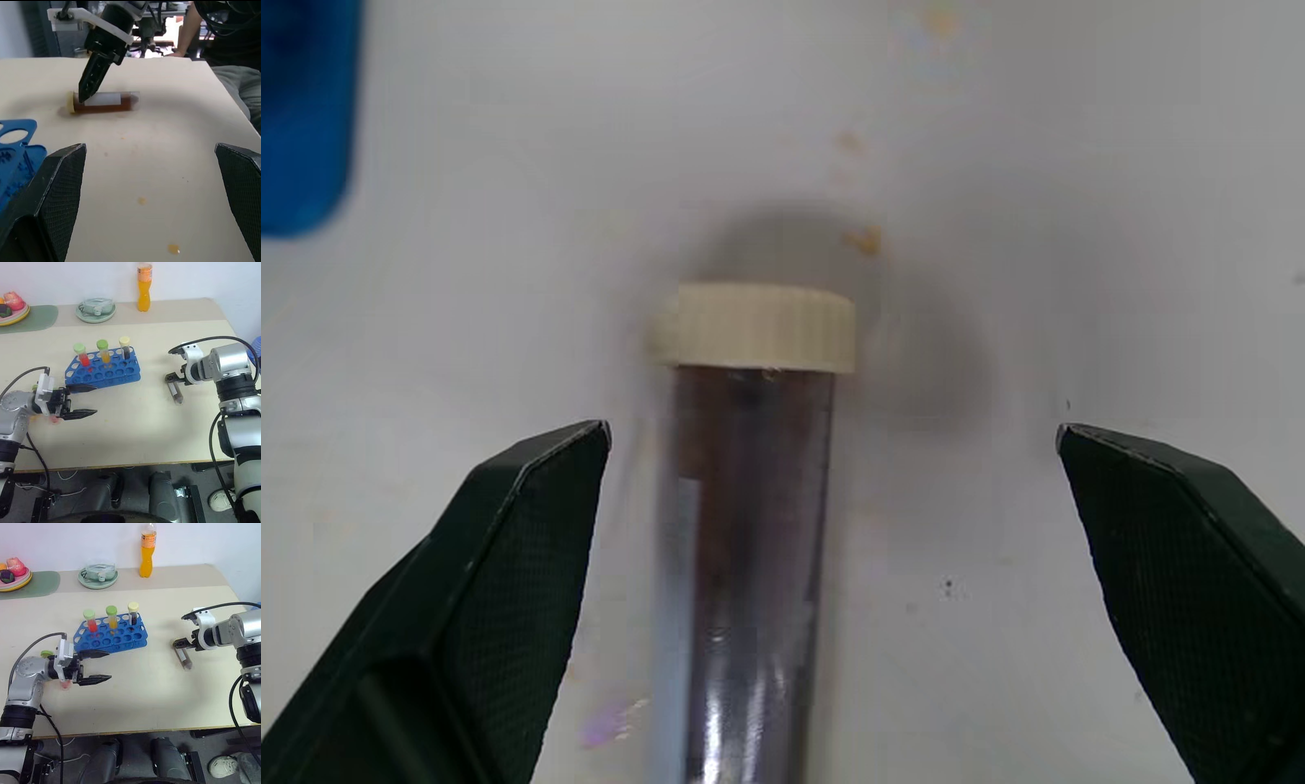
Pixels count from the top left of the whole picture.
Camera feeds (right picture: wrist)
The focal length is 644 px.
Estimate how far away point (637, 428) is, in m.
0.124
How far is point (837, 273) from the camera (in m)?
0.121
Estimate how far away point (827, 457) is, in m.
0.119
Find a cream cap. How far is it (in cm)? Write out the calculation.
Position in the image: (752, 327)
Endpoints: (750, 368), (755, 283)
Apparent size = √((755 - 750)² + (368 - 283)²) = 85 px
Real size ≈ 1.3 cm
Distance = focal length · real size / apparent size = 644 · 1.3 / 85 = 9.8 cm
